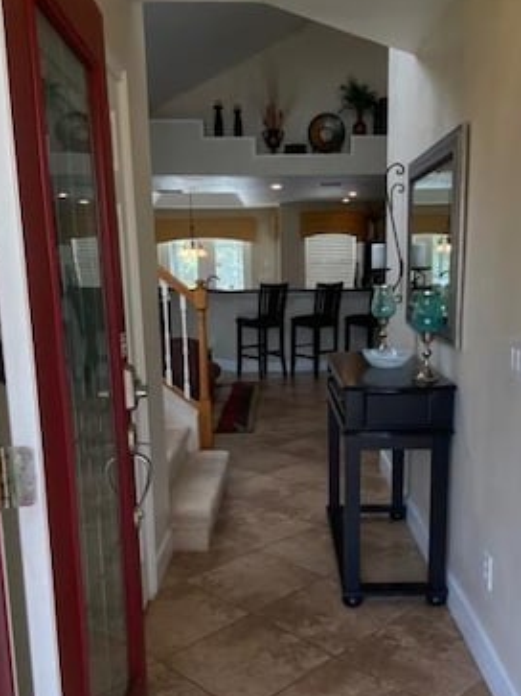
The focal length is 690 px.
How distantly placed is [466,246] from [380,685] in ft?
5.20

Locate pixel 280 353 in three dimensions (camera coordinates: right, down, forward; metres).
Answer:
(0.29, 0.12, 8.64)

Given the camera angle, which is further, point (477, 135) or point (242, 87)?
point (242, 87)

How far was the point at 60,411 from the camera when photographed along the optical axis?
120cm

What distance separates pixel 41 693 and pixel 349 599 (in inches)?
73.8

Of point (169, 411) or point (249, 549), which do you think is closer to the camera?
point (249, 549)

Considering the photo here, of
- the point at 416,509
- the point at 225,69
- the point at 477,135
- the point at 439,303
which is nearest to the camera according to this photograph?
the point at 477,135

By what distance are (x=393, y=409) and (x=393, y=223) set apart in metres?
1.53

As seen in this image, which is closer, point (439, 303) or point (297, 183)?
point (439, 303)

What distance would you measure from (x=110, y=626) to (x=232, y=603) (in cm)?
125

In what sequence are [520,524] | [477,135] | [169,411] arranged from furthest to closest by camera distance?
[169,411] > [477,135] > [520,524]

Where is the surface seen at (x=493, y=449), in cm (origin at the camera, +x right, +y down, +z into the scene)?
(78, 35, 221)

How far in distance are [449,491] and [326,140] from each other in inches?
236

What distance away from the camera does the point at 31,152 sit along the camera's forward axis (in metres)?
1.14

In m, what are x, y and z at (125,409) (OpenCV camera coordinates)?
(-0.35, 0.17, 1.82)

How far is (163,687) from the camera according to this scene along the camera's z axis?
2.24 m

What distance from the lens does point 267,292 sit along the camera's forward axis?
8463 mm

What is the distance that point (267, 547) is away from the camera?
3376 mm

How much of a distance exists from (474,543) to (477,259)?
1.02 m

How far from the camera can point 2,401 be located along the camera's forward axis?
1.26 metres

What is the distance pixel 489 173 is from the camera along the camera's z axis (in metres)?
2.29

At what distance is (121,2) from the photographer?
274cm

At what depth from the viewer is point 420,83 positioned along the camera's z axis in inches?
133
